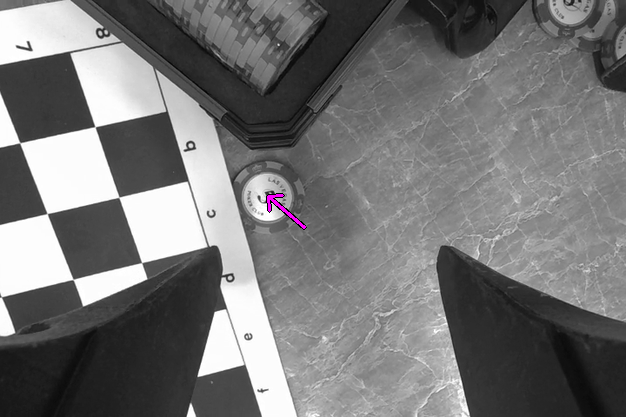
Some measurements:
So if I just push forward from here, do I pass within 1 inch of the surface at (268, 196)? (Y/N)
N
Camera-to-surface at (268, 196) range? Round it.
About 8 inches
